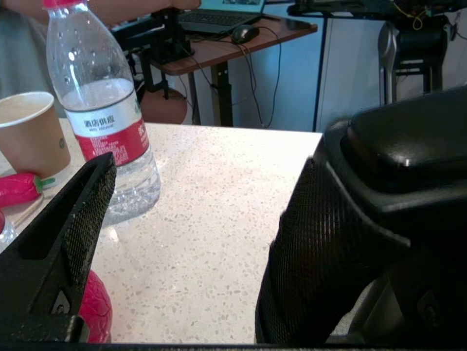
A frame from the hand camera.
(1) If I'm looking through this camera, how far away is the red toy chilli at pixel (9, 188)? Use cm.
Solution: 33.3 centimetres or so.
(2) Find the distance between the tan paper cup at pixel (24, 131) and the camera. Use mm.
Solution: Depth: 321 millimetres.
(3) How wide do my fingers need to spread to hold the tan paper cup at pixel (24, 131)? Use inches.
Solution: The tan paper cup at pixel (24, 131): about 2.8 inches.
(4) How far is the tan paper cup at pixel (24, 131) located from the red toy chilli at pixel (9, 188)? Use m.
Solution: Looks like 0.064 metres.
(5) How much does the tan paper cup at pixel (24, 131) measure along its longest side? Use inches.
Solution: Roughly 4.3 inches.
